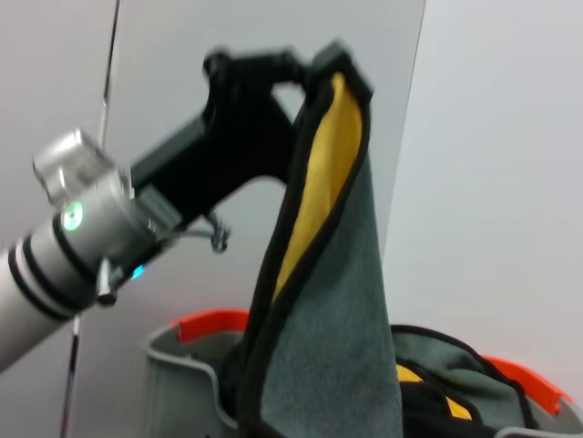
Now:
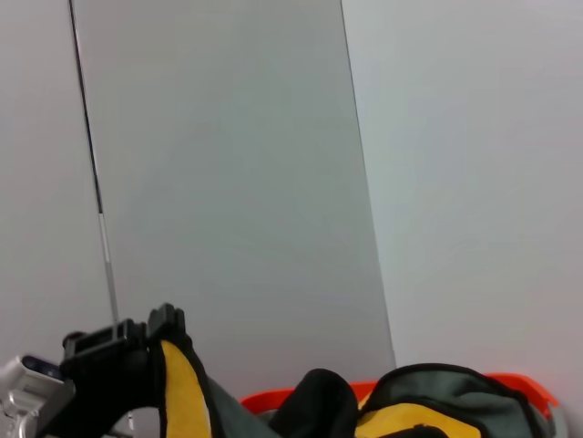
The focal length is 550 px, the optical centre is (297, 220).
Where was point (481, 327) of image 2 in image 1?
[489, 306]
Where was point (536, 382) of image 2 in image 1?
[538, 376]
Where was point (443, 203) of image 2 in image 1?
[487, 166]
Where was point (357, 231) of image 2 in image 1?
[376, 175]
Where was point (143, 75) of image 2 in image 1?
out of view
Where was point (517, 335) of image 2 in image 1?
[531, 322]
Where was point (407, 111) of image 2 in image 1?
[475, 57]
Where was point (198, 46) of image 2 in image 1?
out of view
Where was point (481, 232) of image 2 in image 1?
[524, 204]
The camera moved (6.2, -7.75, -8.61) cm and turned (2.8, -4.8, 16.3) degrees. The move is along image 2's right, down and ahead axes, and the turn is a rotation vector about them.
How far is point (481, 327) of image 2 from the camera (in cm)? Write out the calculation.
Same point in image 1: (489, 306)
Lens distortion: small
Corrected for the turn = (489, 306) rotated by (-2.8, 4.8, -16.3) degrees = (565, 270)
Disparity in x = 565 − 481 = 84 px
Pixels from centre = 565 − 297 = 268 px
Depth = (focal length × move right − pixels from centre × move ahead) / disparity = (550 × 6.2 − 268 × (-8.61)) / 84 = (3410 − (-2307.48)) / 84 = 5717.48 / 84 = 68.1 cm
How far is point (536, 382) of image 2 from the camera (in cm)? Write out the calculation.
Same point in image 1: (538, 376)
Lens distortion: small
Corrected for the turn = (538, 376) rotated by (-2.8, 4.8, -16.3) degrees = (639, 327)
Disparity in x = 639 − 536 = 103 px
Pixels from centre = 639 − 297 = 342 px
Depth = (focal length × move right − pixels from centre × move ahead) / disparity = (550 × 6.2 − 342 × (-8.61)) / 103 = (3410 − (-2944.62)) / 103 = 6354.62 / 103 = 61.7 cm
